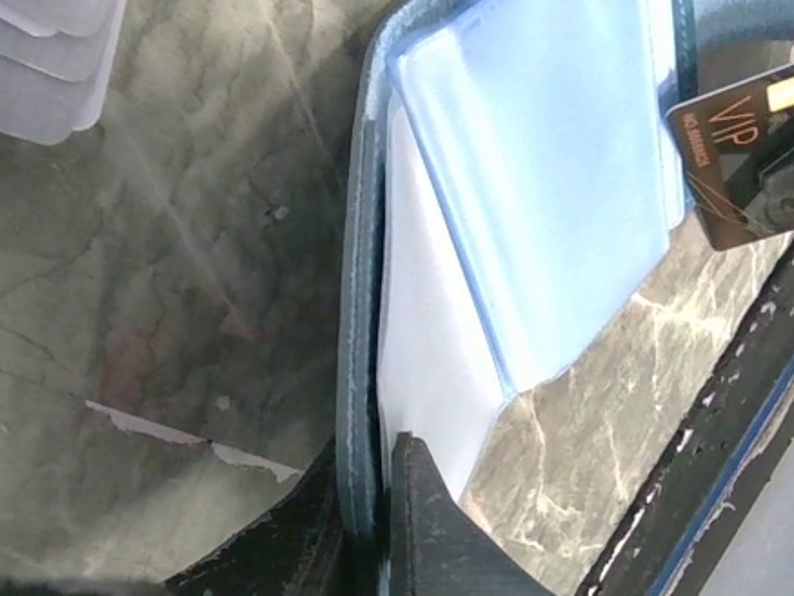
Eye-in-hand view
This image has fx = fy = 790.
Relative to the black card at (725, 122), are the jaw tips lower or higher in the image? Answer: Lower.
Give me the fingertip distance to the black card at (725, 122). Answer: About 11.7 centimeters.
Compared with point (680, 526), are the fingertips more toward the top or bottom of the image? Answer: Top.
